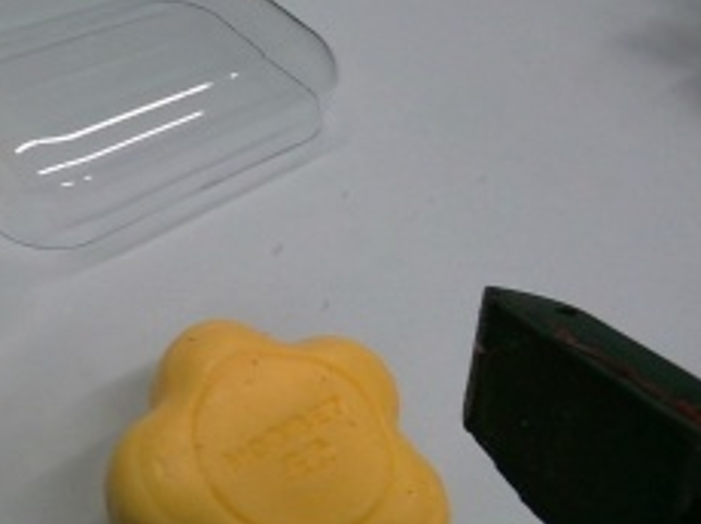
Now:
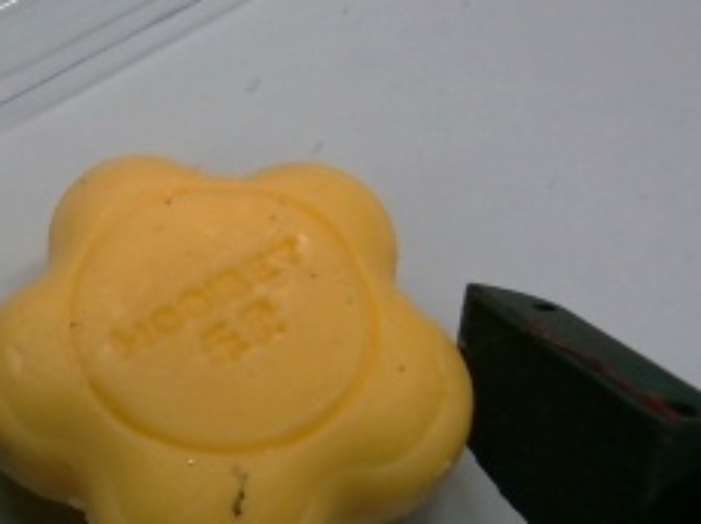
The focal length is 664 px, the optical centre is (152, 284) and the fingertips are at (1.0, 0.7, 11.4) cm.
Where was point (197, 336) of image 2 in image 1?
[279, 460]
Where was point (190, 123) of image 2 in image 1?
[233, 278]
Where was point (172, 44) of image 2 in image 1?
[221, 213]
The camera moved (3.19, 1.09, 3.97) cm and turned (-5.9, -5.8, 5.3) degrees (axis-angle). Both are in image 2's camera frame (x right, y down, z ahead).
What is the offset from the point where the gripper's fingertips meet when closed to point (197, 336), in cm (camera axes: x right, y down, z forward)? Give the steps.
In image 1: (279, 460)
Lens distortion: small
With the camera's turn undone = (279, 460) rotated by (5.9, 5.8, -5.3) degrees = (360, 377)
Shift in x = 360 - 197 = 163 px
Pixels from centre = 360 - 152 = 208 px
Depth = (focal length * move right - pixels from centre * move ahead) / shift = (664 * 3.19 - 208 * 3.97) / 163 = (2118.16 - 825.76) / 163 = 1292.4 / 163 = 7.9 cm
Right of the camera = (x - centre x) * depth / focal length = (197 - 152) * 7.9 / 664 = 0.5 cm
Down from the camera = (y - centre y) * depth / focal length = (336 - 284) * 7.9 / 664 = 0.6 cm
From the fingertips = (right, down, depth) - fingertips = (0.5, 0.6, 7.9) - (1.0, 0.7, 11.4) = (-0.5, -0.1, -3.5) cm
If I closed now, would that point be between the fingertips? maybe
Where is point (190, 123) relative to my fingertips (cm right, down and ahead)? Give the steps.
In image 1: (233, 278)
Lens distortion: small
With the camera's turn undone = (233, 278) rotated by (5.9, 5.8, -5.3) degrees = (299, 198)
Shift in x = 299 - 190 = 109 px
Pixels from centre = 299 - 152 = 147 px
Depth = (focal length * move right - pixels from centre * move ahead) / shift = (664 * 3.19 - 147 * 3.97) / 109 = (2118.16 - 583.59) / 109 = 1534.57 / 109 = 14.1 cm
Right of the camera = (x - centre x) * depth / focal length = (190 - 152) * 14.1 / 664 = 0.8 cm
Down from the camera = (y - centre y) * depth / focal length = (123 - 284) * 14.1 / 664 = -3.4 cm
From the fingertips = (right, down, depth) - fingertips = (0.8, -3.4, 14.1) - (1.0, 0.7, 11.4) = (-0.2, -4.1, 2.7) cm
If I closed now, would that point be between the fingertips? no
